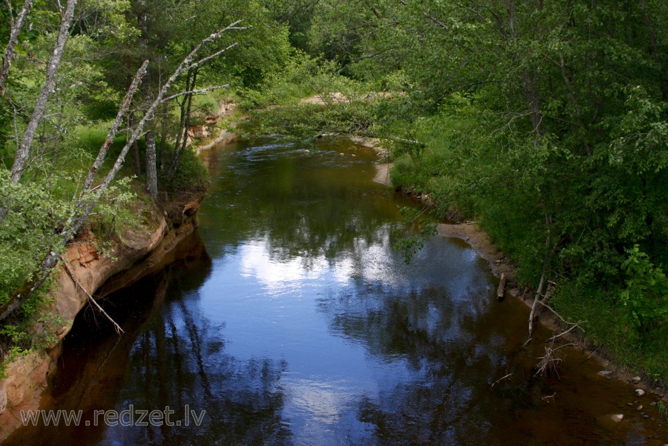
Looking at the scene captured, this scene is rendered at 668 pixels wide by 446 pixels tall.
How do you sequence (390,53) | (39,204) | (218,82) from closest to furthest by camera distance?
(39,204), (390,53), (218,82)

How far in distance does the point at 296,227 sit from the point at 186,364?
9121mm

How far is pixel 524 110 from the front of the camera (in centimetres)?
1106

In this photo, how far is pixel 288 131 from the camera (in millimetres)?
21047

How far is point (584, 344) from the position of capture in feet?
35.1

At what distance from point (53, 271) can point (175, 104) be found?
11869mm

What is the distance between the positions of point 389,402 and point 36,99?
29.8ft

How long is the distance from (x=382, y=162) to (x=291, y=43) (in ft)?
66.0

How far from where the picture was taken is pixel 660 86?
392 inches

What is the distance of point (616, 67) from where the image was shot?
10.2 meters

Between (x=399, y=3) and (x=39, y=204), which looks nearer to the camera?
(x=39, y=204)

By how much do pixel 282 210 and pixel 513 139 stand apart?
1255 cm

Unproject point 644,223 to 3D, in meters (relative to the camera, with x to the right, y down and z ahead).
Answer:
(5.46, 0.01, 9.64)

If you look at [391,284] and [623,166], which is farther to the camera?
[391,284]

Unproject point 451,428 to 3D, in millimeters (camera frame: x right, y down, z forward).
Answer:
(1843, 3216, 8562)

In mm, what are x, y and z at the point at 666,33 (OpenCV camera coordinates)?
(5866, -3330, 9648)

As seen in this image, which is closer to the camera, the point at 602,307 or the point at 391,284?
the point at 602,307

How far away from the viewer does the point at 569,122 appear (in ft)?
33.8

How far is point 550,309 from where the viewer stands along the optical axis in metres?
11.0

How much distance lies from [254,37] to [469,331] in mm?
12585

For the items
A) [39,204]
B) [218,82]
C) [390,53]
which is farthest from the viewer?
[218,82]

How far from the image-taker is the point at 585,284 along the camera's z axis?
36.9 feet

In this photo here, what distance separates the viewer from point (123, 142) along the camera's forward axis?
723 inches
